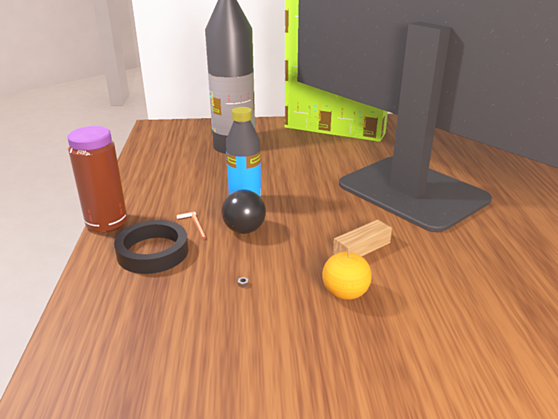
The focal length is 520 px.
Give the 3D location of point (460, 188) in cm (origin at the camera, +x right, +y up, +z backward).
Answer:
(31.2, 3.6, -89.7)

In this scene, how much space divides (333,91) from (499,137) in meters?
0.328

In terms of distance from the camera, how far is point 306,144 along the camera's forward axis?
1.083 meters

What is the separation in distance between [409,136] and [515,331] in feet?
1.135

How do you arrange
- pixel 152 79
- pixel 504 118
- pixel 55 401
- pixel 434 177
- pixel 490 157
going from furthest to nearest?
pixel 152 79
pixel 490 157
pixel 434 177
pixel 504 118
pixel 55 401

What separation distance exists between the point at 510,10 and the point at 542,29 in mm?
50

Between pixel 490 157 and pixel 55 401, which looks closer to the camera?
pixel 55 401

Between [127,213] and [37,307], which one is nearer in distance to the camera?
[127,213]

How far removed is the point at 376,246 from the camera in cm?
75.5

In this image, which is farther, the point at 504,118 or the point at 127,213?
the point at 127,213

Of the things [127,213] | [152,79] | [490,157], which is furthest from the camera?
[152,79]

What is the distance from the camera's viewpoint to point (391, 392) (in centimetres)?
53.7

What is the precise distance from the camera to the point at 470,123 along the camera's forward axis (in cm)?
77.1

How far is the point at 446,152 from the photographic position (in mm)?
1048

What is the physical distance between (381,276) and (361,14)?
1.438 feet

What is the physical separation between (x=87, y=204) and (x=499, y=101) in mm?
606

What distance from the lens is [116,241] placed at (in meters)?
0.733

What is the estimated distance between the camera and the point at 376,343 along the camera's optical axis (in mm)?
597

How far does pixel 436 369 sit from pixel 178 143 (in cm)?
72.2

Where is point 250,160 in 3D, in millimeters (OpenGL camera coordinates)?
(-44, 75, -811)

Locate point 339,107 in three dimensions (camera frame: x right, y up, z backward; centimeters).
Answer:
(12.6, 21.3, -109.5)

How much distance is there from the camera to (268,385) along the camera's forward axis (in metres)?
0.545

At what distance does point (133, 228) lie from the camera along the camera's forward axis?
0.763 meters
